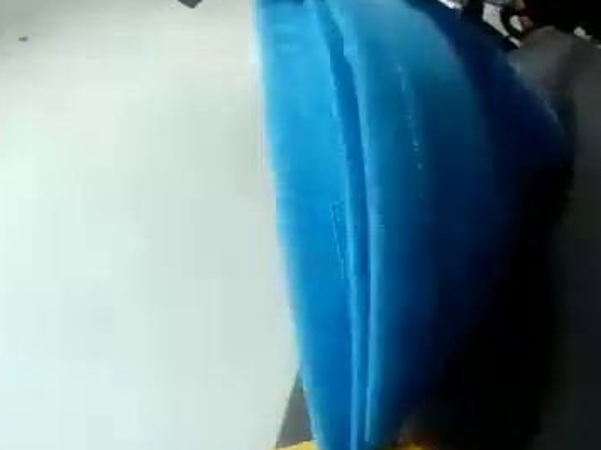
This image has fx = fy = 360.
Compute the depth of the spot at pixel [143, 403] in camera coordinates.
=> 52.5 cm.
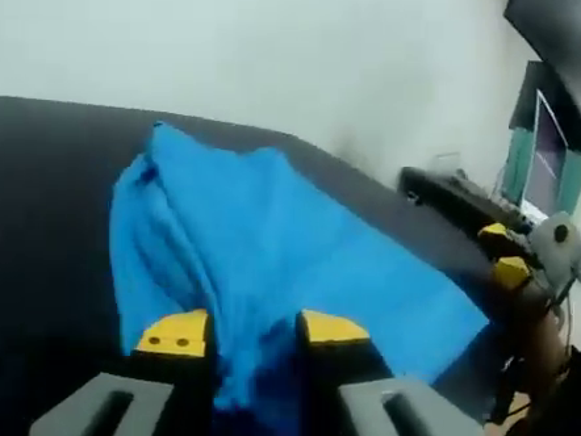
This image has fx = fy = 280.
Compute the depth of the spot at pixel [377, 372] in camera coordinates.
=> 6.8 cm.
